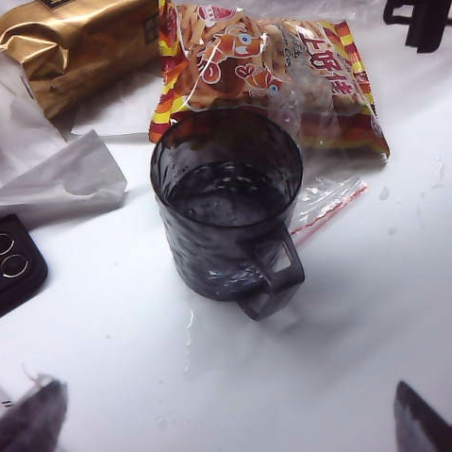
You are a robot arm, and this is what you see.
- TCP to the cup near (226, 174) along tool axis: 18.6 centimeters
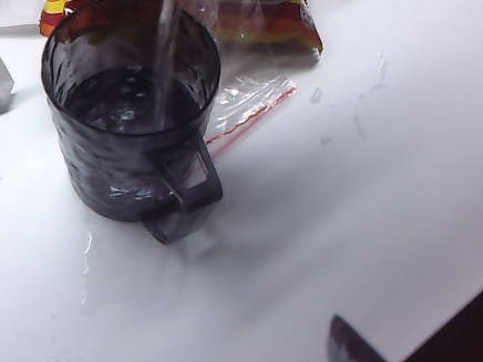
- TCP to the cup near (130, 121) along tool axis: 17.9 centimeters
